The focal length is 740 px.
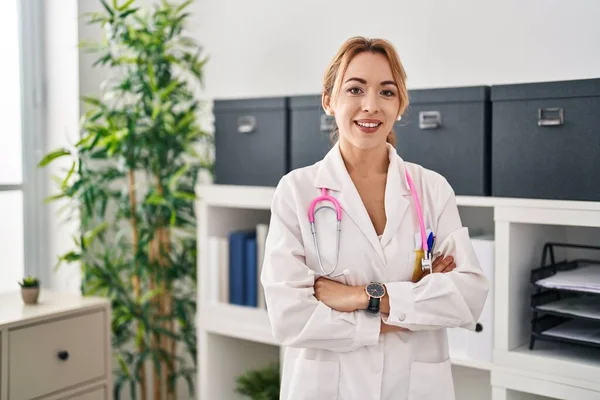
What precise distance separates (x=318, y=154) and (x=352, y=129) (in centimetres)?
77

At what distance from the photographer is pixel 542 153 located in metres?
2.01

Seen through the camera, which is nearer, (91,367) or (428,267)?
(428,267)

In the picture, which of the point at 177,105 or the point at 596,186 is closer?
the point at 596,186

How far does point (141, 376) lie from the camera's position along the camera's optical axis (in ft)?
10.1

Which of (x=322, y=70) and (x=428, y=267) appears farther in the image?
(x=322, y=70)

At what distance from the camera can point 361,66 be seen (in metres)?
1.68

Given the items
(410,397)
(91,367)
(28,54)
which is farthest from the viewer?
(28,54)

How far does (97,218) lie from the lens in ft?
10.3

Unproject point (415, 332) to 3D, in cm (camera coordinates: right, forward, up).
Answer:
(26, 167, -30)

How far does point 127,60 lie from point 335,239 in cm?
147

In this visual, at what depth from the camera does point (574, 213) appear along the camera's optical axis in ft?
6.39

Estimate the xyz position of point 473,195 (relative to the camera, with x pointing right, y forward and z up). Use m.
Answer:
(0.50, 2.14, 0.01)

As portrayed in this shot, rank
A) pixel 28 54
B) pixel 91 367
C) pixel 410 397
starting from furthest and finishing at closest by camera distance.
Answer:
1. pixel 28 54
2. pixel 91 367
3. pixel 410 397

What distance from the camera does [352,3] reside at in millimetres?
2775

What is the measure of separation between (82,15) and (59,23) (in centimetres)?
21

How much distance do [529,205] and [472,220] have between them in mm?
467

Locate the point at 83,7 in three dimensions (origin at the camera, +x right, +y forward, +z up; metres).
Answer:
(-0.89, 3.03, 0.79)

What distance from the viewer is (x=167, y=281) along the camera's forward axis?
299 cm

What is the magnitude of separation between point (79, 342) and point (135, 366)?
2.10 ft

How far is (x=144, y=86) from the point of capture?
2811 mm

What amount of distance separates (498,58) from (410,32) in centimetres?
35

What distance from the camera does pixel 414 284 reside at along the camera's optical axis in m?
1.63
